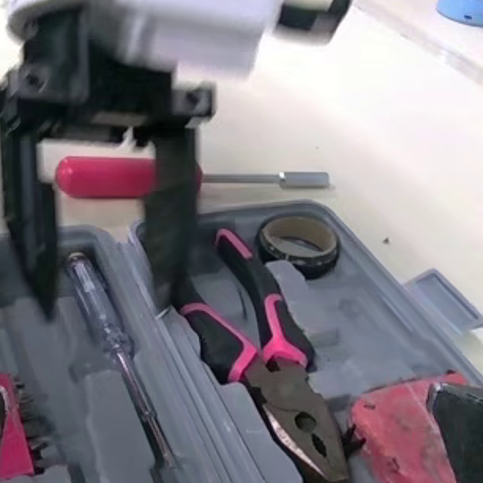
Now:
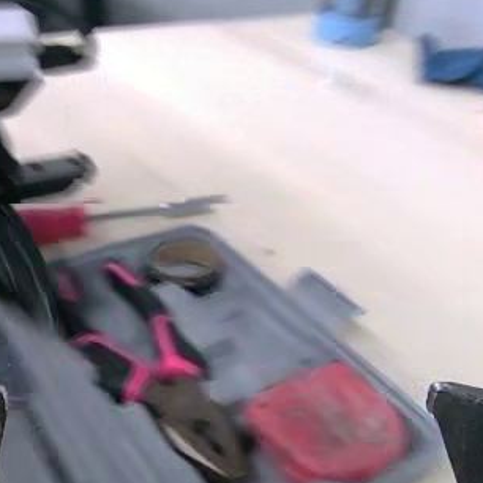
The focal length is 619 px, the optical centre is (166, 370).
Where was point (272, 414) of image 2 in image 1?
[377, 418]
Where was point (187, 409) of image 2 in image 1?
[290, 399]
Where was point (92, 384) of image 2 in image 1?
[197, 355]
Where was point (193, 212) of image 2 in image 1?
[310, 186]
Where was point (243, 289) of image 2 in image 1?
[359, 278]
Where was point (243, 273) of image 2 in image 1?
[360, 261]
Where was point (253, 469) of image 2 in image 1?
[353, 475]
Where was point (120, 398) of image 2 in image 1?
[224, 375]
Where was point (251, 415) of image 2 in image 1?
[356, 416]
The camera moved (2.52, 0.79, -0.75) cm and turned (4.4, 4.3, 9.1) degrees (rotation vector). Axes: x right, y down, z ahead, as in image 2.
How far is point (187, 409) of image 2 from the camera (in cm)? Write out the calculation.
In image 1: (290, 399)
Lens distortion: small
Corrected for the turn = (290, 399) rotated by (-4.4, -4.3, -9.1) degrees = (250, 430)
Shift in x = 250 − 187 = 63 px
Pixels from centre = 250 − 166 = 84 px
Depth = (focal length × move right − pixels from centre × move ahead) ÷ shift = (619 × 2.52 − 84 × (-0.75)) ÷ 63 = (1559.88 − (-63)) ÷ 63 = 1622.88 ÷ 63 = 25.8 cm
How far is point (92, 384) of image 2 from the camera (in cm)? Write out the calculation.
In image 1: (197, 355)
Lens distortion: small
Corrected for the turn = (197, 355) rotated by (-4.4, -4.3, -9.1) degrees = (152, 401)
Shift in x = 152 − 92 = 60 px
Pixels from centre = 152 − 166 = -14 px
Depth = (focal length × move right − pixels from centre × move ahead) ÷ shift = (619 × 2.52 − (-14) × (-0.75)) ÷ 60 = (1559.88 − 10.5) ÷ 60 = 1549.38 ÷ 60 = 25.8 cm
